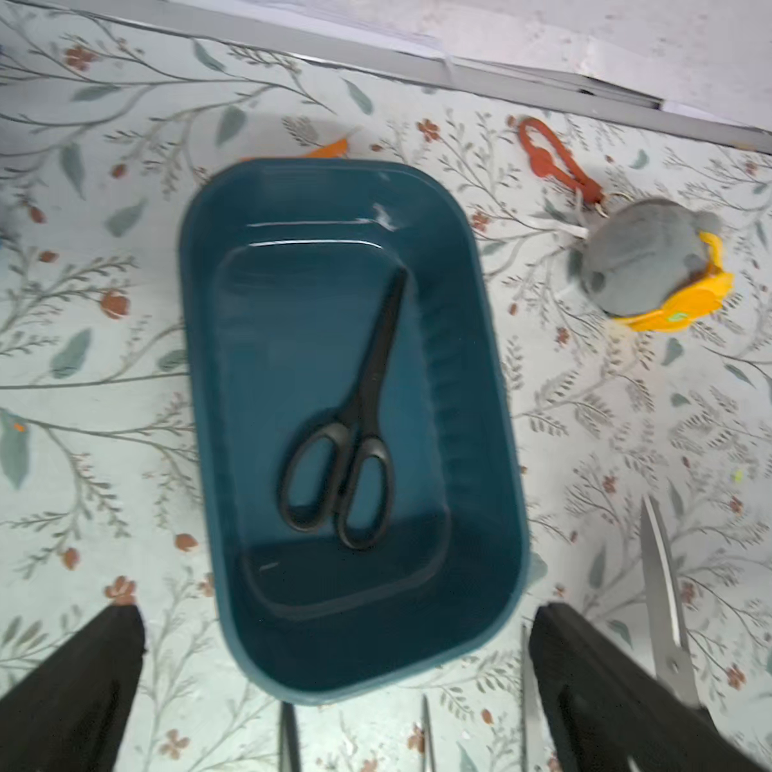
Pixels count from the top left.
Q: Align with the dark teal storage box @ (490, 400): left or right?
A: Right
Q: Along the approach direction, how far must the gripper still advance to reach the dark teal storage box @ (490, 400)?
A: 16.1 centimeters
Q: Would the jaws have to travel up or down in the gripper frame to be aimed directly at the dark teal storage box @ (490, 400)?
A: Down
